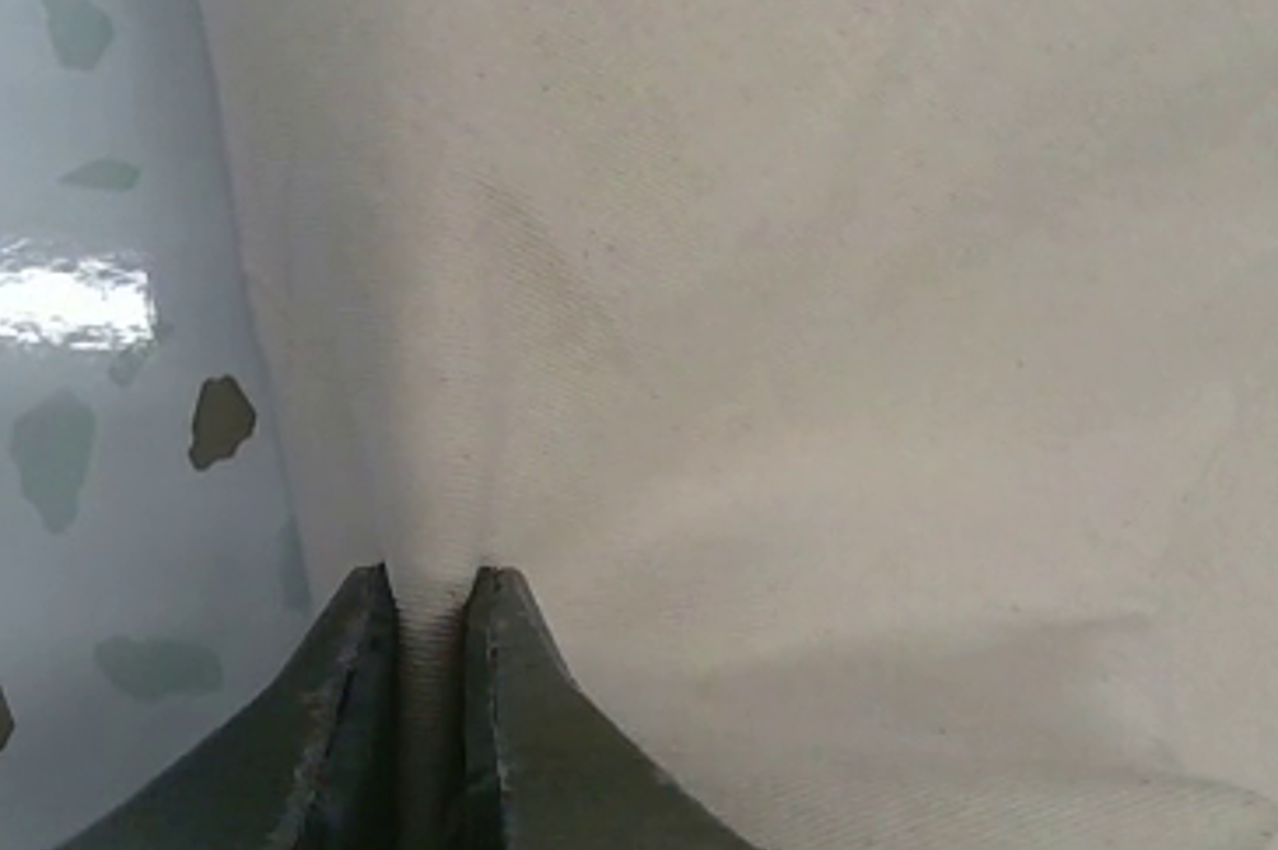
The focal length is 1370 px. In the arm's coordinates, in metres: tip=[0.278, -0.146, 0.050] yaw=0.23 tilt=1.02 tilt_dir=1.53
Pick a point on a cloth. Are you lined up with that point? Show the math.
Cloth: at (884, 15)
Spot straight below the gripper: (332, 580)
Offset right in the picture ≈ 0.068 m
Offset up in the picture ≈ 0.079 m
Picture right, in the arm's axes = (cos(yaw), sin(yaw)) = (cos(0.23), sin(0.23)) = (0.974, 0.228)
Picture up, in the arm's axes = (-sin(yaw), cos(yaw)) = (-0.228, 0.974)
Move = offset right × picture right + offset up × picture up = 0.068 × (0.974, 0.228) + 0.079 × (-0.228, 0.974) = (0.048, 0.092) m
Target = tip + move = (0.278, -0.146) + (0.048, 0.092) = (0.326, -0.054) m
Length of the move = √(0.048² + 0.092²) = 0.104 m
Lined up (within 0.02 m)? 0.104 ≥ 0.02, so no
